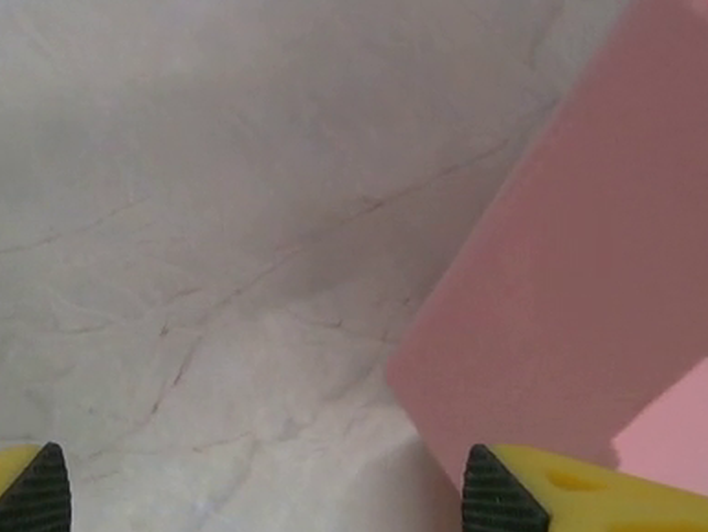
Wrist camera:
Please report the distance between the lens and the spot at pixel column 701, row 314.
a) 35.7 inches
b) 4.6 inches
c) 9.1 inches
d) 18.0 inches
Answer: b
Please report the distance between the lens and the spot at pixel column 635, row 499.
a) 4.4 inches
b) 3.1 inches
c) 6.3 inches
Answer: b
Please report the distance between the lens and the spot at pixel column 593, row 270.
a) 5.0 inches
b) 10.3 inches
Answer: a
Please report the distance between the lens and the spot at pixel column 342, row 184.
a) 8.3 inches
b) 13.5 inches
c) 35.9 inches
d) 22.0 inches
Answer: a
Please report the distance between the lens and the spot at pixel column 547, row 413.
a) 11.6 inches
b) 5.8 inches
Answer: b
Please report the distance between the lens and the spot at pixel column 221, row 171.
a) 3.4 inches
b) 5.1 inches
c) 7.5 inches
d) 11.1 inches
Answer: c
